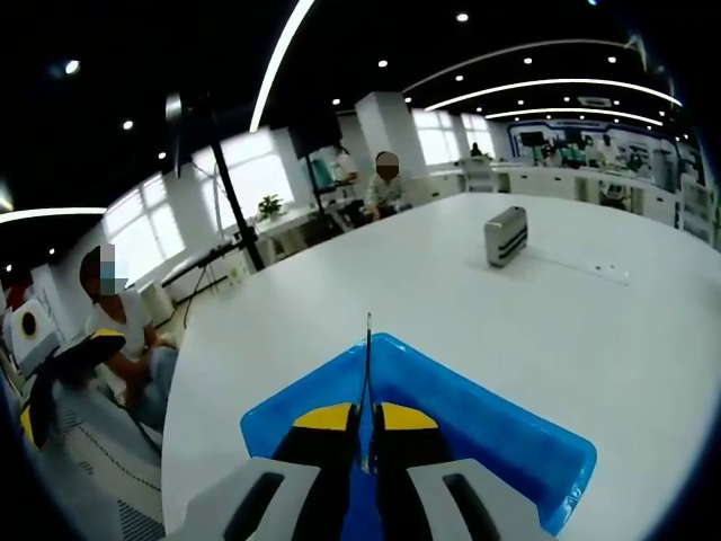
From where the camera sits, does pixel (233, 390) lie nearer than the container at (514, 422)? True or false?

false

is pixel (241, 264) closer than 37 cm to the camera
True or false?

false

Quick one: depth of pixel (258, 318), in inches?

14.5 in

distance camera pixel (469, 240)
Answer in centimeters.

43.4 cm

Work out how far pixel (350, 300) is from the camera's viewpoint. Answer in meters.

0.341 m

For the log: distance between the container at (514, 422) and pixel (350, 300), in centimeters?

27.6 cm

